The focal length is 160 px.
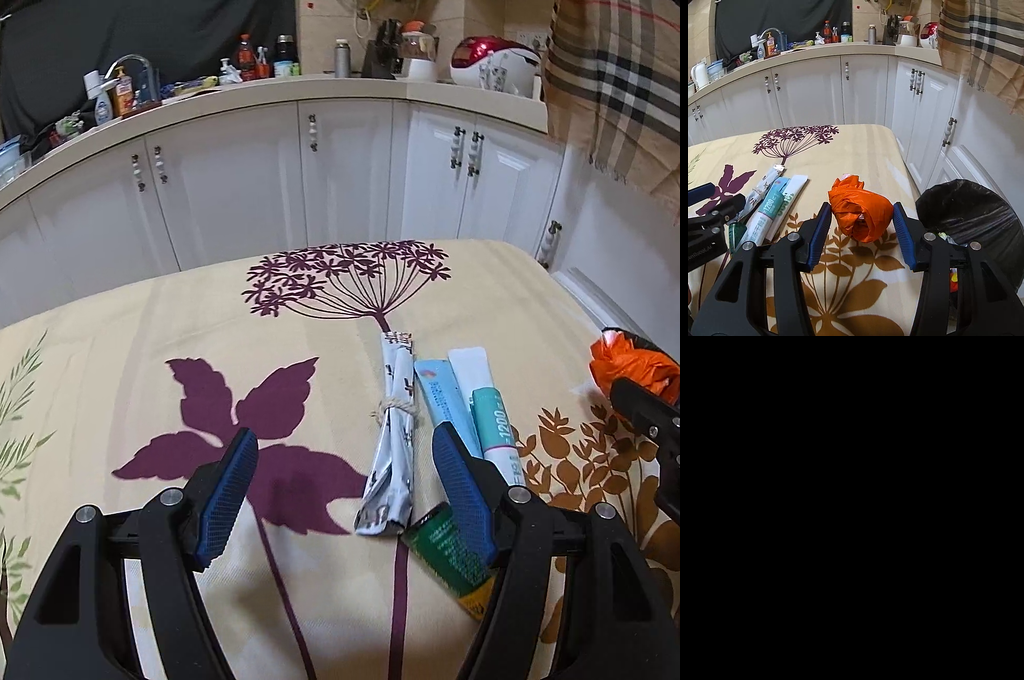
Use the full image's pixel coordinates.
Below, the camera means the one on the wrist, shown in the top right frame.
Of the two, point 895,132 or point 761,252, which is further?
point 895,132

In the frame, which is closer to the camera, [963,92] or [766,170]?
[766,170]

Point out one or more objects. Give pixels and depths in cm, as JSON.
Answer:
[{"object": "crumpled orange plastic bag", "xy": [860, 214], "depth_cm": 10.4}, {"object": "black-lined bin", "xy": [973, 220], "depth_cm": 26.5}]

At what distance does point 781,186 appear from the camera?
0.182m

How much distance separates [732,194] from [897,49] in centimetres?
99.1

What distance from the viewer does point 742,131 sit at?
0.963m

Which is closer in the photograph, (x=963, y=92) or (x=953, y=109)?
(x=963, y=92)

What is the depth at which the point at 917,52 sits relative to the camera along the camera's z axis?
1.763 feet

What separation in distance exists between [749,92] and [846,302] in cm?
116.2

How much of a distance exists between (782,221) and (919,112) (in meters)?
0.747

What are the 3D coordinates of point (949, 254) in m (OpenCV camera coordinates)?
(0.045, 0.042, 0.059)

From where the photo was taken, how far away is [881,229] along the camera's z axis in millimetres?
105

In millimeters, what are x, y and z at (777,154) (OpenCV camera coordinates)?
(-132, -22, 243)

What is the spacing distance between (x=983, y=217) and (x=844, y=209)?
12.84 inches

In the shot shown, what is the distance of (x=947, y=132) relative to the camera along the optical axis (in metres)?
0.482

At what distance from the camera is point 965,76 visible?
0.307m

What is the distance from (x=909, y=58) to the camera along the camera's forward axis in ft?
2.170

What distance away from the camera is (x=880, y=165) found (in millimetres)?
210
